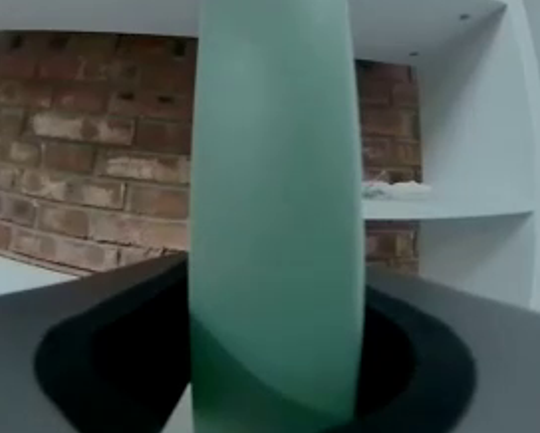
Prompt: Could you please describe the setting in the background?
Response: Indoors, by white shelving and a brick wall

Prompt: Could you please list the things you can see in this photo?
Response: There is a smooth green object up close, dark gripper jaws, white shelves and a brick wall.

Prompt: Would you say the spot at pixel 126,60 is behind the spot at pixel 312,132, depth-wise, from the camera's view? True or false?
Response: true

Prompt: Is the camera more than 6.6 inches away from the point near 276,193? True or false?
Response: false

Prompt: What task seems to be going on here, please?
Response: The gripper seems to be holding or handling a green object, though the wider task isn't clear.

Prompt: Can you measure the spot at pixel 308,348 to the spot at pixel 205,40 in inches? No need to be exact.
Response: around 3 inches

